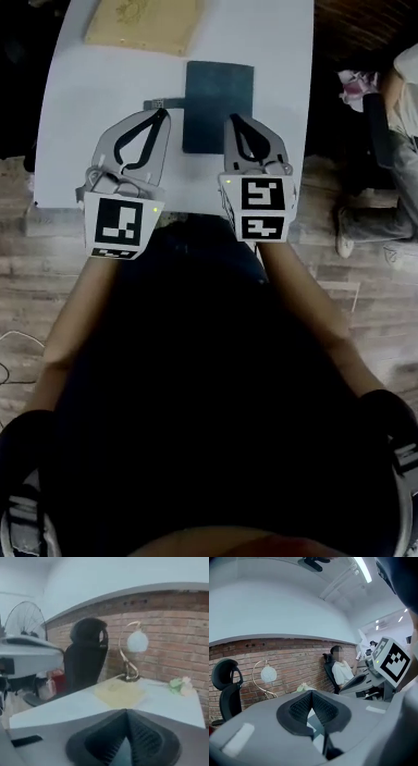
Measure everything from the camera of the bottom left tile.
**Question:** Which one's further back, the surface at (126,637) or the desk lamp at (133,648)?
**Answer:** the surface at (126,637)

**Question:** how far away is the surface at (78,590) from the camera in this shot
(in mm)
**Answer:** roughly 1026 millimeters

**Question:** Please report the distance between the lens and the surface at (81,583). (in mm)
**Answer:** roughly 977 millimeters

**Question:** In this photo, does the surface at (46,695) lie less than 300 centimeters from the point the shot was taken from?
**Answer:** yes

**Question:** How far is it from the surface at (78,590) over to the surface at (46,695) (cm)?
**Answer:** roughly 206.0 centimeters

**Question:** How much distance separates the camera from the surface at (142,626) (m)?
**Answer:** roughly 0.693 meters

